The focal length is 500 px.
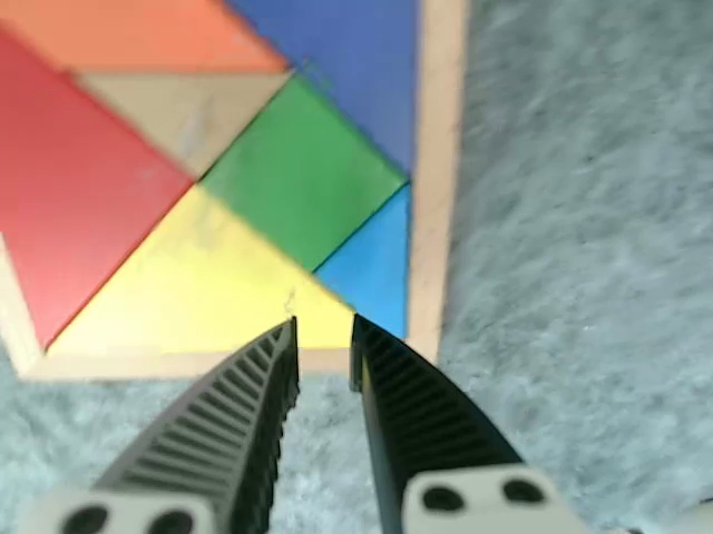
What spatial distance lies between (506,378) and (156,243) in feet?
0.374

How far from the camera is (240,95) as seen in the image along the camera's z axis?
11.4cm

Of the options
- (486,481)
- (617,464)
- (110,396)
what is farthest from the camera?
(617,464)

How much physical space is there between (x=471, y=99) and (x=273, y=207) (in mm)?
56

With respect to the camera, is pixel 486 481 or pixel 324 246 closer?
pixel 486 481

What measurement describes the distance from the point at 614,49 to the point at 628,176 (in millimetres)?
33

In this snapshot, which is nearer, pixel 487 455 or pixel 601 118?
pixel 487 455

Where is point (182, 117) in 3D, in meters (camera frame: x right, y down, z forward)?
(-0.040, -0.035, 0.117)

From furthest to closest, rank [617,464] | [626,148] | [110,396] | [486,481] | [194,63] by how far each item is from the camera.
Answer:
[617,464] > [110,396] > [626,148] > [194,63] > [486,481]

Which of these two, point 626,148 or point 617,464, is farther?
point 617,464

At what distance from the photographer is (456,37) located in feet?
0.358

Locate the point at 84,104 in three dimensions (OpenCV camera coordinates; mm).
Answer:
(-60, -36, 111)

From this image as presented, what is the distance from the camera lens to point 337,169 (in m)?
0.123

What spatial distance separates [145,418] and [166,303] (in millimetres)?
55

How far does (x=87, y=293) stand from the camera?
13.3 centimetres

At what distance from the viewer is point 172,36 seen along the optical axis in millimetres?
106

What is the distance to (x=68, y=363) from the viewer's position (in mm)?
144

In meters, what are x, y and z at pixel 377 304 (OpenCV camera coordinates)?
(0.006, 0.010, 0.140)

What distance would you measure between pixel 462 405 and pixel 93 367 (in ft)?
0.353

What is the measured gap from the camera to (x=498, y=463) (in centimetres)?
8.2

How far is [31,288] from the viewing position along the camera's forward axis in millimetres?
132

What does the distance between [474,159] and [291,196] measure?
0.048 metres

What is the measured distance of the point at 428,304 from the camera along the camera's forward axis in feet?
0.452
